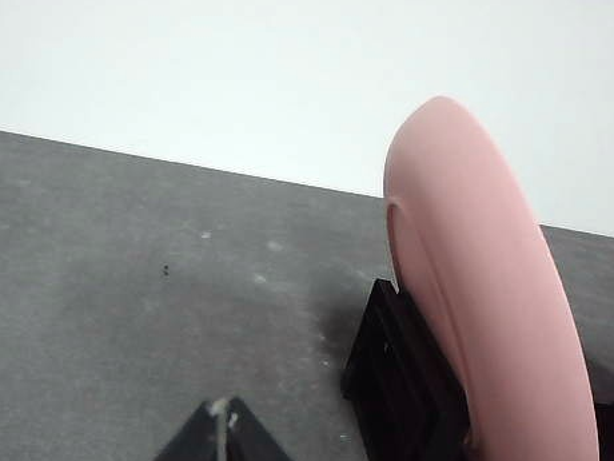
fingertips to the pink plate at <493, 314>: 13 centimeters
